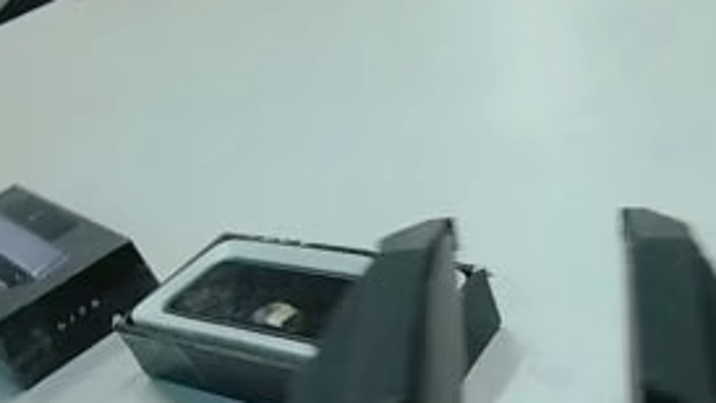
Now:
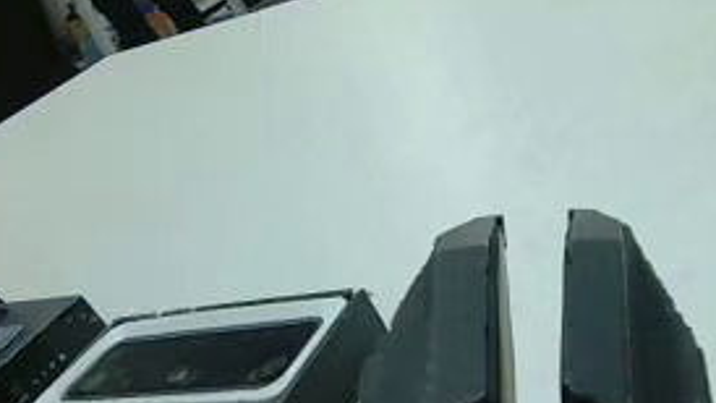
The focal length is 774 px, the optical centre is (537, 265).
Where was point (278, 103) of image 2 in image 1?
[399, 16]
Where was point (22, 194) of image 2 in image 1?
[132, 57]
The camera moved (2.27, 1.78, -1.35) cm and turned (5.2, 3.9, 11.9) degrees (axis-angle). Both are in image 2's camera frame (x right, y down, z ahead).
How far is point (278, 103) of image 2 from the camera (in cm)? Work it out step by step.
In image 1: (399, 16)
Lens distortion: small
Without the rotation = (399, 16) rotated by (-5.2, -3.9, -11.9) degrees = (307, 126)
Parallax in x = 307 - 278 = 29 px
Pixels from centre = 307 - 537 = -230 px
Depth = (focal length * move right - pixels from centre * move ahead) / parallax = (774 * 2.27 - (-230) * (-1.35)) / 29 = (1756.98 - 310.5) / 29 = 1446.48 / 29 = 49.9 cm
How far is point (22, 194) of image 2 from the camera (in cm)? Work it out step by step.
In image 1: (132, 57)
Lens distortion: small
Without the rotation = (132, 57) rotated by (-5.2, -3.9, -11.9) degrees = (41, 218)
Parallax in y = 218 - 194 = 24 px
Pixels from centre = 218 - 265 = -47 px
Depth = (focal length * move down - pixels from centre * move ahead) / parallax = (774 * 1.78 - (-47) * (-1.35)) / 24 = (1377.72 - 63.45) / 24 = 1314.27 / 24 = 54.8 cm
